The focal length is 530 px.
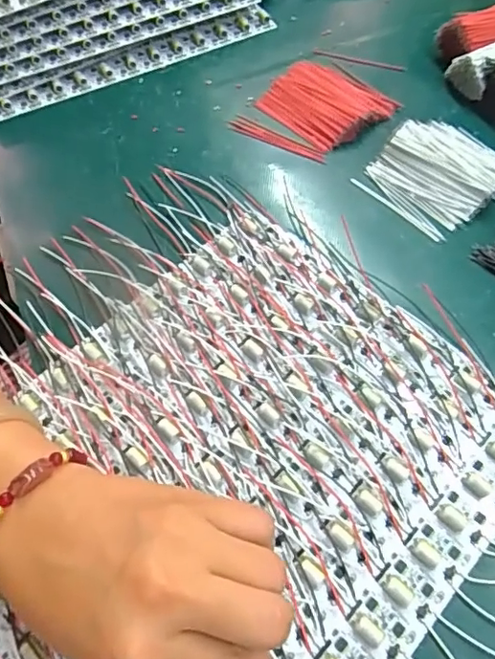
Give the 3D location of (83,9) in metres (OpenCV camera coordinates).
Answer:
(-0.140, -0.276, 0.459)

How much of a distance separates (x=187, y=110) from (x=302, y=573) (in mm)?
364

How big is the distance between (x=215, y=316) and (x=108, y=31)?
0.303 m

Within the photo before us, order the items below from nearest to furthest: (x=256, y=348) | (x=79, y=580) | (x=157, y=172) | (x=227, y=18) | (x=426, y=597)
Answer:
(x=79, y=580), (x=426, y=597), (x=256, y=348), (x=157, y=172), (x=227, y=18)

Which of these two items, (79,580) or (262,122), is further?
(262,122)

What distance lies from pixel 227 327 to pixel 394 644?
0.188m

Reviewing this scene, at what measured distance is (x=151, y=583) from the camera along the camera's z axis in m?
0.188

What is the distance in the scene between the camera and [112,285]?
0.350m

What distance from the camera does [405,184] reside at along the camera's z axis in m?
0.383

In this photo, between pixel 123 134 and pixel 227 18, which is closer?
pixel 123 134

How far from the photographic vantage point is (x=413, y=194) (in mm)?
378

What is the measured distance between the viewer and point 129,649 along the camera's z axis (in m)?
0.182

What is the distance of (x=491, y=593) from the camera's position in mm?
252

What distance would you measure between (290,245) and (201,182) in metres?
0.093

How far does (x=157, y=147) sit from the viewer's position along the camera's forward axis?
42.4 cm

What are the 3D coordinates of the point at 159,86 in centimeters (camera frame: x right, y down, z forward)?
(-7.7, -21.4, 46.7)

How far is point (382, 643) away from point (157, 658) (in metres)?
0.114

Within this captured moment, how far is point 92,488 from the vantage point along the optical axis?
0.230m

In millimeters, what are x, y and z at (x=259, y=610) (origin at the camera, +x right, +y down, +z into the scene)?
(5, 104, 199)

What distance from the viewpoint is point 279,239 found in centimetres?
36.5

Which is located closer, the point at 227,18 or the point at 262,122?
the point at 262,122

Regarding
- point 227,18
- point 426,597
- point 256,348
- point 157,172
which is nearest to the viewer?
point 426,597

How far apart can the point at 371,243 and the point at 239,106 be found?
17.6 centimetres
